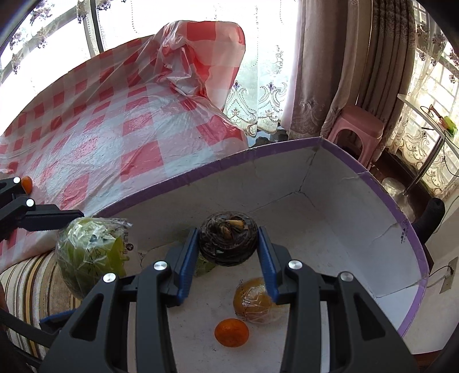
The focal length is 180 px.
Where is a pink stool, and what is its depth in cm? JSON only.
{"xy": [356, 129], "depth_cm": 73.1}
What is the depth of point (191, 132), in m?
0.226
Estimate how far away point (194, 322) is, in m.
0.172
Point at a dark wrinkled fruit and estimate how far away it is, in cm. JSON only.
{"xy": [228, 241], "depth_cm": 10.3}
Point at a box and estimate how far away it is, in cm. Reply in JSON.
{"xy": [359, 235], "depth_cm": 19.4}
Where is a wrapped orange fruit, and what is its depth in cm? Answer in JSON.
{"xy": [252, 301], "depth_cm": 16.5}
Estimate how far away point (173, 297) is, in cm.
6.3
